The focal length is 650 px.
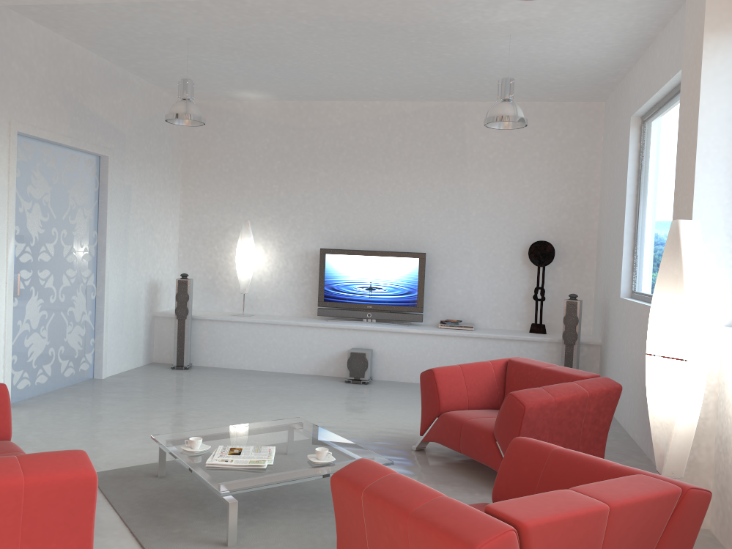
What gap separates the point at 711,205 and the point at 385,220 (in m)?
4.99

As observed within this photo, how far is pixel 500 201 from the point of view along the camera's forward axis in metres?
8.18

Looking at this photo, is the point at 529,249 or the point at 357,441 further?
the point at 529,249

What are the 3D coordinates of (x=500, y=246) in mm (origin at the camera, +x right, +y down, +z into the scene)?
(1690, -351, 8195)

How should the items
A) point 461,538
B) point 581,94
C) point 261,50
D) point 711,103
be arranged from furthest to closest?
point 581,94
point 261,50
point 711,103
point 461,538

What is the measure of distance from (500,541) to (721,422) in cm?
244

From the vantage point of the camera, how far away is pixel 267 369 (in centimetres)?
813

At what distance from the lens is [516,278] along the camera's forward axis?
8166 millimetres

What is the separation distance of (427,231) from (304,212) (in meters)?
1.65

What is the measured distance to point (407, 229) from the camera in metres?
8.39

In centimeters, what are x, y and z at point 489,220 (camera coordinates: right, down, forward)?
(155, -68, 821)

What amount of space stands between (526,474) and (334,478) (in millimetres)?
921

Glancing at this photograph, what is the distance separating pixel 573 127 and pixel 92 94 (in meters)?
5.55

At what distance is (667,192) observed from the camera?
5523 mm

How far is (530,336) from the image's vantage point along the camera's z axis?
7.60 m

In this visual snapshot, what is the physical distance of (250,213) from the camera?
8.75m

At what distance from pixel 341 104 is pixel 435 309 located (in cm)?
294

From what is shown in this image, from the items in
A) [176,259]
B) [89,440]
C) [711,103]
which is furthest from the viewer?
[176,259]

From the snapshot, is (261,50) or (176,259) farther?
(176,259)

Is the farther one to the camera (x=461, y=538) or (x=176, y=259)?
(x=176, y=259)

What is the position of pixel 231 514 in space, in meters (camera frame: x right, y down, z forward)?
(-0.68, 1.22, 3.29)

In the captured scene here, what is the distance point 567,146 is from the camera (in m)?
8.03

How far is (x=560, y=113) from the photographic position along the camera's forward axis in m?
8.03
